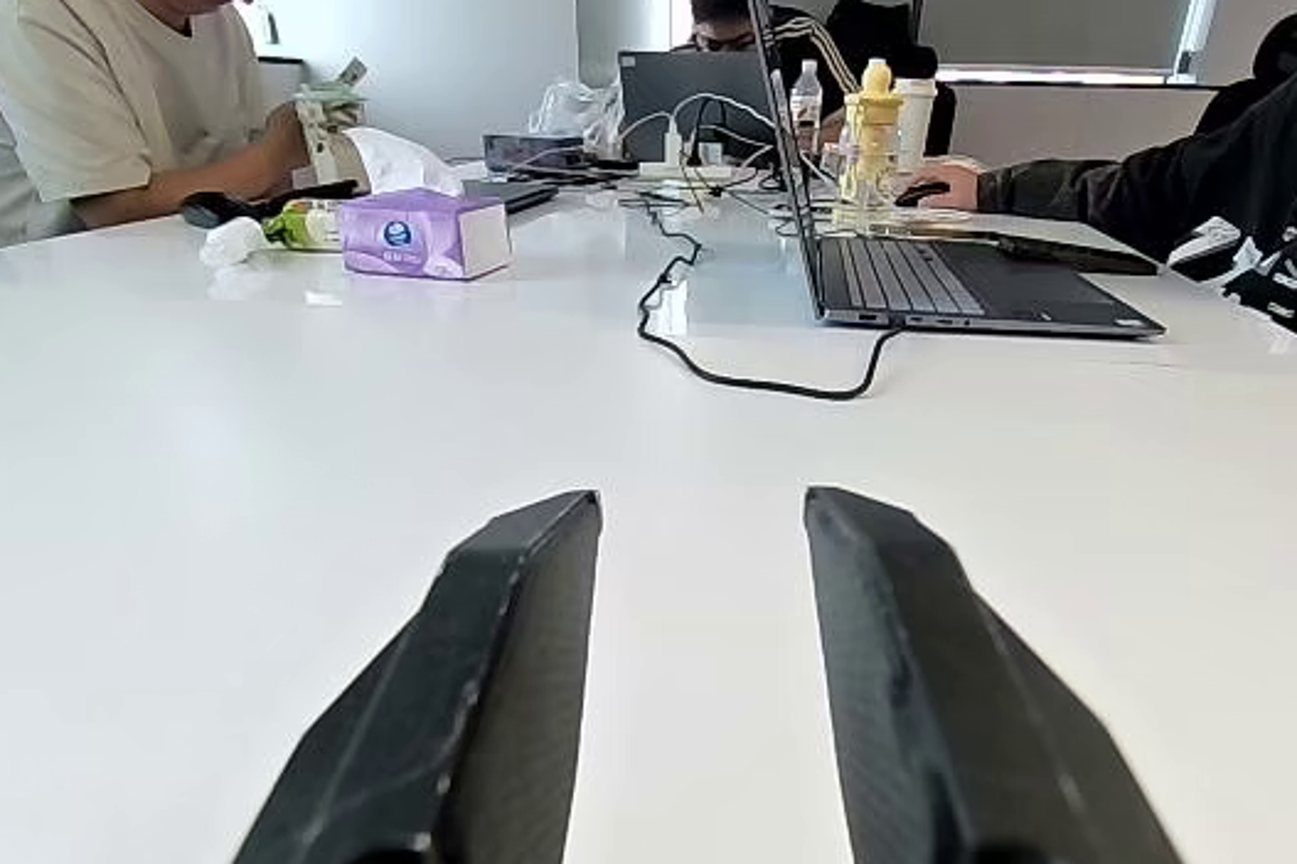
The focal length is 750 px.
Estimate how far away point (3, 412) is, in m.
0.401
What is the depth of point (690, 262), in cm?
78.2
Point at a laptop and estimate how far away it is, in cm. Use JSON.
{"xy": [867, 281], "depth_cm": 69.3}
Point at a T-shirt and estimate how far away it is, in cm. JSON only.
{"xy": [89, 99], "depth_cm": 90.5}
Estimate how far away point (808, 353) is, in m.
0.523
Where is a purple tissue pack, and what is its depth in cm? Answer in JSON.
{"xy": [412, 232], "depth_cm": 66.6}
